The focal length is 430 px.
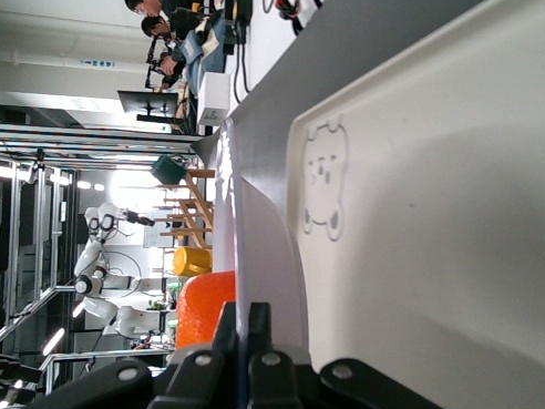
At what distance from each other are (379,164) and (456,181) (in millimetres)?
76

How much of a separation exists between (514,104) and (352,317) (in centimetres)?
18.6

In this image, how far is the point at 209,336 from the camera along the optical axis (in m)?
0.200

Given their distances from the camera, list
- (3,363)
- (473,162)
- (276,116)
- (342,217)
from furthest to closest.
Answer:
(3,363), (276,116), (342,217), (473,162)

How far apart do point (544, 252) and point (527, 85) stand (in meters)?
0.062

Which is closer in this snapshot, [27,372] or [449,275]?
[449,275]

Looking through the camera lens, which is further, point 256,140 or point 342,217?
point 256,140

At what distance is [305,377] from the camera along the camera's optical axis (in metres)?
0.119

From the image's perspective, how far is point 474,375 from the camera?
0.186 metres

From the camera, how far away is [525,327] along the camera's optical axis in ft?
0.528

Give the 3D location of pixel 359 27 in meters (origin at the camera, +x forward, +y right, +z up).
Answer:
(0.315, 0.065, 0.133)

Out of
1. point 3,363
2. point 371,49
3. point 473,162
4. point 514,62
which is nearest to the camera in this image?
point 514,62

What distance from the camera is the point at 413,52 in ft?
0.710

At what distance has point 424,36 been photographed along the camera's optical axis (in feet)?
0.762

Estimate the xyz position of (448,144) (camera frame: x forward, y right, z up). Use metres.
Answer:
(0.207, 0.085, 0.029)

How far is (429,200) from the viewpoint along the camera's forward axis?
22.1 cm

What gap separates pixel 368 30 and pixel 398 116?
0.087 metres

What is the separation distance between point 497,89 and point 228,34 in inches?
35.11

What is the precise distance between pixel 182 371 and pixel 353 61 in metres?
0.273

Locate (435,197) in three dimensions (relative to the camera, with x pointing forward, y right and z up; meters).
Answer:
(0.216, 0.082, 0.004)

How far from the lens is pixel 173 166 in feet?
3.601

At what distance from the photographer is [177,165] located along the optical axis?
1.101 metres

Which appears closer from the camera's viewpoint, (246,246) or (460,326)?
(246,246)
